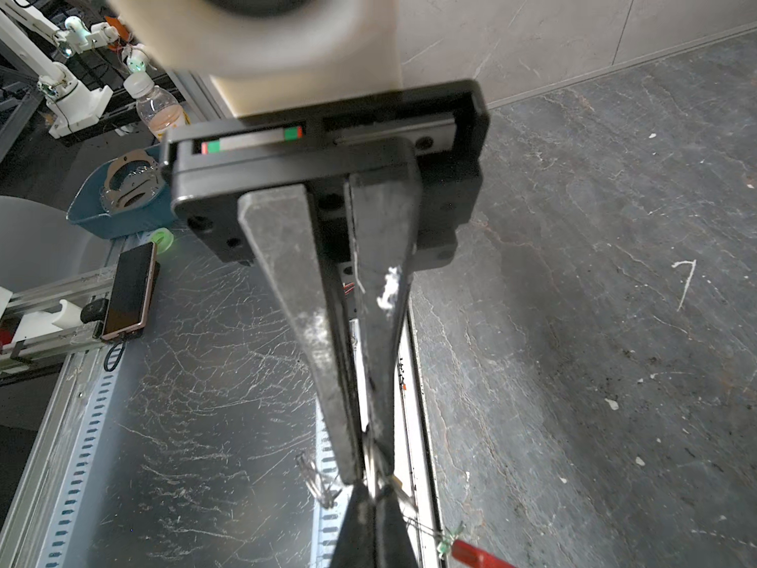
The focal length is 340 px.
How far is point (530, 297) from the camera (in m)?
0.42
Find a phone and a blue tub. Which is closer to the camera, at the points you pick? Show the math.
Phone: pixel (125, 322), depth ≈ 54.6 cm
Blue tub: pixel (149, 216), depth ≈ 64.2 cm
Comparison: 54.6 < 64.2
Closer to the camera: phone
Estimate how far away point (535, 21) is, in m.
0.57
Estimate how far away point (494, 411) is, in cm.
37.8
